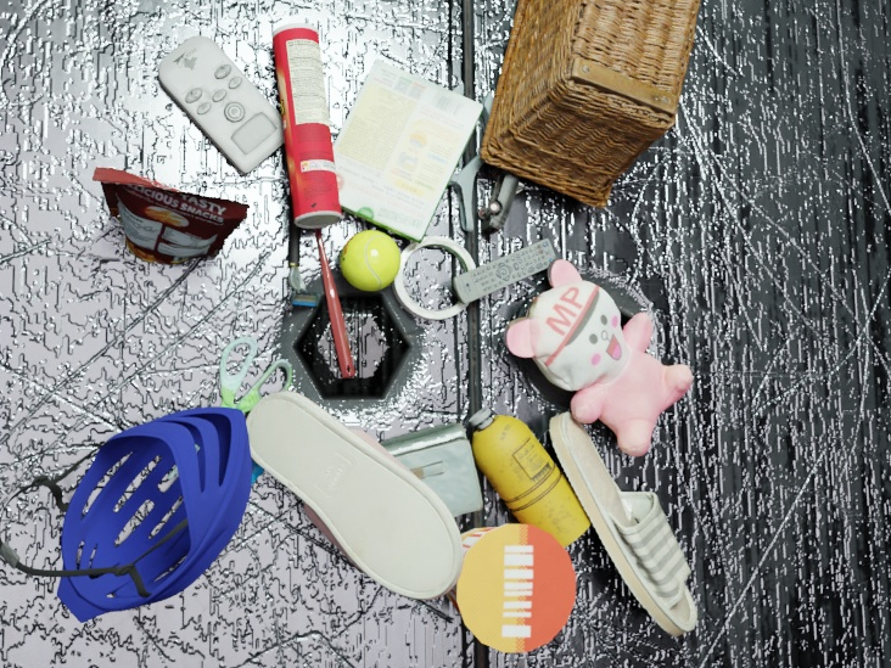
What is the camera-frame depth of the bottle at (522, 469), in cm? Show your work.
Edge pixels: (477, 413), (574, 541)
True span across the view ~ 17.4 cm
Apparent span = sqrt((574 - 477)**2 + (541 - 413)**2) = 161 px
Focal length ~ 1120 px
Distance = focal length * true span / apparent span = 1120 * 17.4 / 161 = 121.0 cm
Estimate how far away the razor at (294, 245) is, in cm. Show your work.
Edge pixels: (289, 201), (317, 302)
True span across the view ~ 11.3 cm
Apparent span = sqrt((317 - 289)**2 + (302 - 201)**2) = 105 px
Distance = focal length * true span / apparent span = 1120 * 11.3 / 105 = 120.5 cm
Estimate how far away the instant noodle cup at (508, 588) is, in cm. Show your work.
Edge pixels: (515, 523), (515, 653)
True span across the view ~ 13.5 cm
Apparent span = 653 - 523 = 130 px
Distance = focal length * true span / apparent span = 1120 * 13.5 / 130 = 116.3 cm
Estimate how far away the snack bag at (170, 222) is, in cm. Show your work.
Edge pixels: (93, 176), (245, 218)
True span across the view ~ 15.2 cm
Apparent span = sqrt((245 - 93)**2 + (218 - 176)**2) = 158 px
Distance = focal length * true span / apparent span = 1120 * 15.2 / 158 = 107.7 cm
